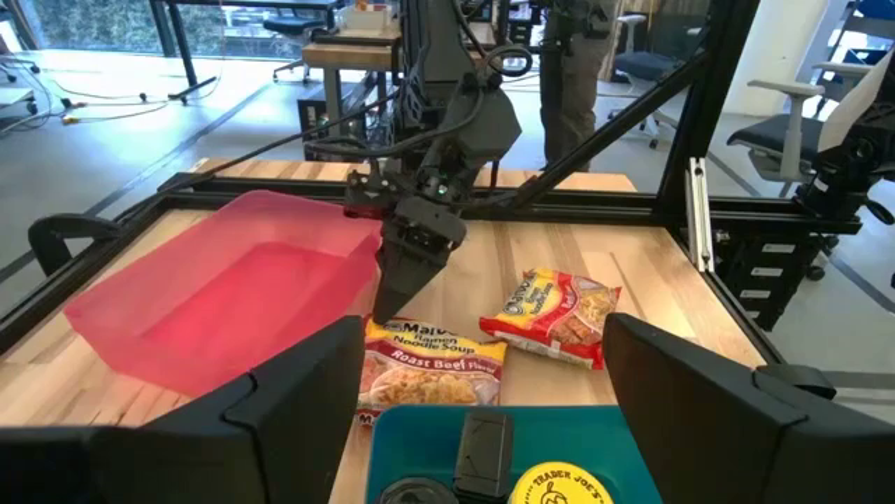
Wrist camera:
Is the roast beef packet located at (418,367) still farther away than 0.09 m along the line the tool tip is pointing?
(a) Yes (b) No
a
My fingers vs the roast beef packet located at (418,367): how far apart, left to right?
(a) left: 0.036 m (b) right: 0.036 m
a
